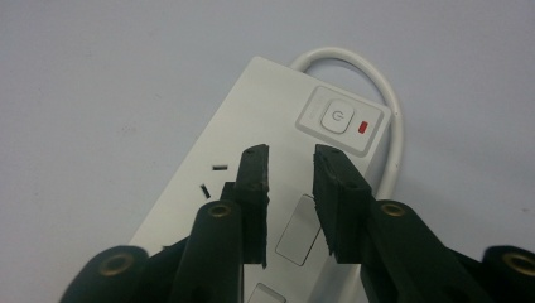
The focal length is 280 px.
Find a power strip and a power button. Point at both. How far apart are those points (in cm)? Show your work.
Power strip: at (284, 110), depth: about 14.6 cm
Power button: at (337, 116), depth: about 13.9 cm
Offset in the image plane: about 2.7 cm
Depth offset = 14.6 - 13.9 = 0.7 cm
Distance = sqrt(offset in the image plane^2 + depth offset^2) = sqrt(2.7^2 + 0.7^2) = 2.8 cm
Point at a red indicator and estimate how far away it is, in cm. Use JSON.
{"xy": [362, 126], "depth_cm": 13.6}
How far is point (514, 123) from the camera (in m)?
0.157
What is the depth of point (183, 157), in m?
0.169
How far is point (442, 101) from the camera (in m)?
0.166
